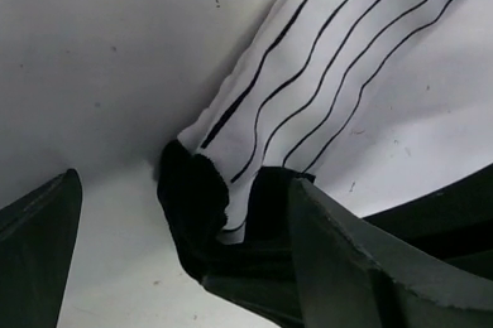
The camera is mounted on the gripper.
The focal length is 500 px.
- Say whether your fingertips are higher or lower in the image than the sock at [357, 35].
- lower
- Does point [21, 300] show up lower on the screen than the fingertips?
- yes
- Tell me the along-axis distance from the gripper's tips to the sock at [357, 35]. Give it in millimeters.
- 65 mm
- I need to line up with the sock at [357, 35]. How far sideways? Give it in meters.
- right: 0.063 m
